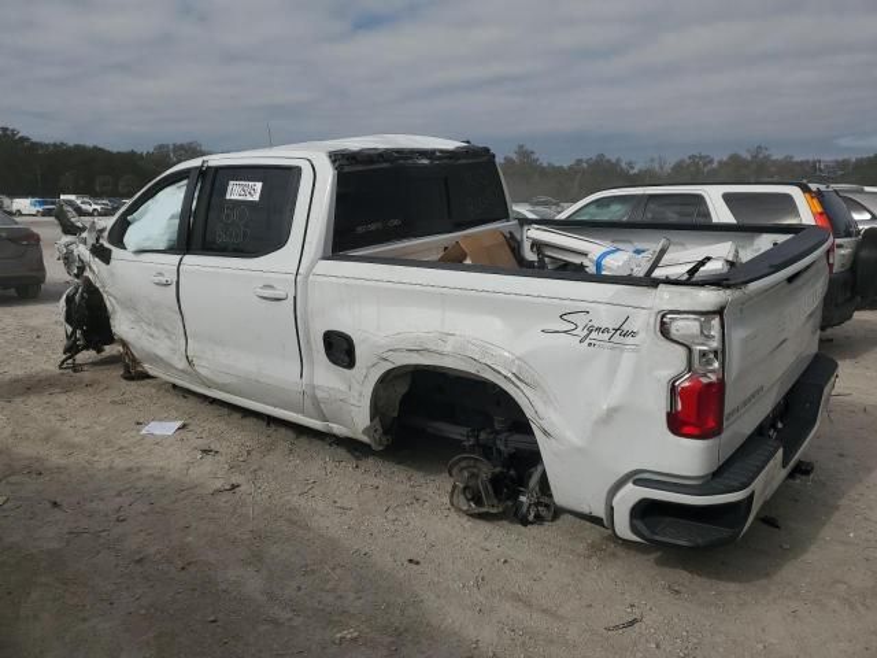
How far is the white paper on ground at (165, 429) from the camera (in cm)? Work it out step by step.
Edges: (142, 428), (182, 427)
Physical span ≈ 28.8 cm
Apparent span = √((182 − 142)² + (428 − 427)²) = 40 px
Focal length ≈ 700 px
Depth = focal length × physical span / apparent span = 700 × 28.8 / 40 = 504.0 cm
